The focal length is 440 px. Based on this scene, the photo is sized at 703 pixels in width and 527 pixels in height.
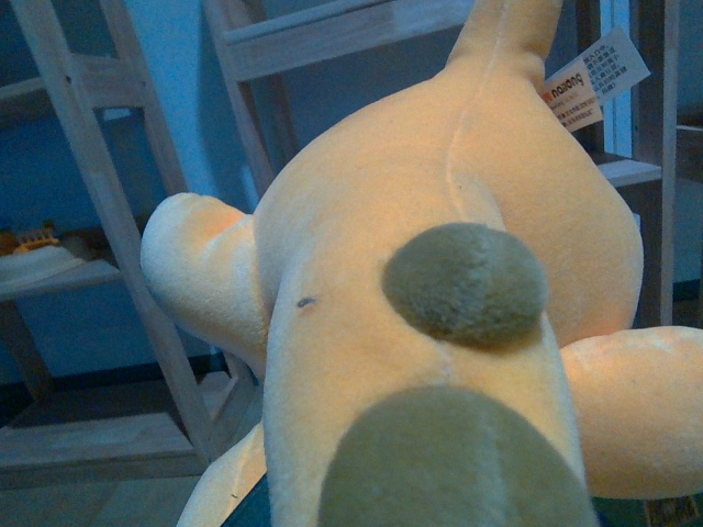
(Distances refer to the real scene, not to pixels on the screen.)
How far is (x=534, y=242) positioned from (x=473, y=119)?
3.6 centimetres

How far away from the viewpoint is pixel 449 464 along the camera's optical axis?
49 millimetres

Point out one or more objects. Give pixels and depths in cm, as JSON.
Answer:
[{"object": "plush animal", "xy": [441, 273], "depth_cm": 6.1}]

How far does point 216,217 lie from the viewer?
135 mm

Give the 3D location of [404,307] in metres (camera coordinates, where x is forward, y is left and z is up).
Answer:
(0.063, -0.008, -0.006)

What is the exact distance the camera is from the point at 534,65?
13.8 cm

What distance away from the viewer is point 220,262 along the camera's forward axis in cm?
12.0

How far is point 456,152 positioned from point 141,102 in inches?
32.15

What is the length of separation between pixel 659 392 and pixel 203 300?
11.1 cm

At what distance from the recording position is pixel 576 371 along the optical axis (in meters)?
0.099

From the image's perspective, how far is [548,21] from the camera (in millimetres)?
135

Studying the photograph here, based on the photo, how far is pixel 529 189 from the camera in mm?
106

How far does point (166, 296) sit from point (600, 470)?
11.8cm

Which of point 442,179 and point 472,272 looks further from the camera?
point 442,179

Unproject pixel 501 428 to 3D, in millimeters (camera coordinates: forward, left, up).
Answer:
(53, -18, -20)

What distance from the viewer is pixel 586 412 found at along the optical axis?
0.096 metres

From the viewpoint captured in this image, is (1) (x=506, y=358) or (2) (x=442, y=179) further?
(2) (x=442, y=179)
